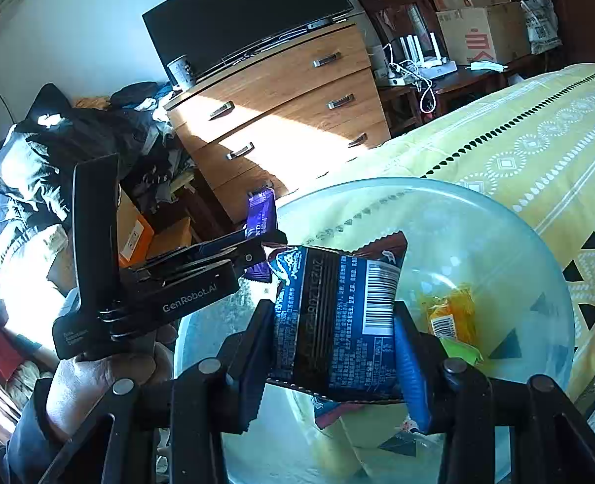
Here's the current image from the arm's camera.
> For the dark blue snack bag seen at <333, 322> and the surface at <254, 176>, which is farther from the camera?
the surface at <254, 176>
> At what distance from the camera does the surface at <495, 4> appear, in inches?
about 35.3 inches
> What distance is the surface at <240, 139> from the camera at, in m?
about 1.043 meters
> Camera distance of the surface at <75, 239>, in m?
about 0.128 meters
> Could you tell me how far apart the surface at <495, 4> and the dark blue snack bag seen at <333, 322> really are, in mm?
about 1710 millimeters
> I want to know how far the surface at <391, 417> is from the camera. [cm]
about 25.6 centimeters
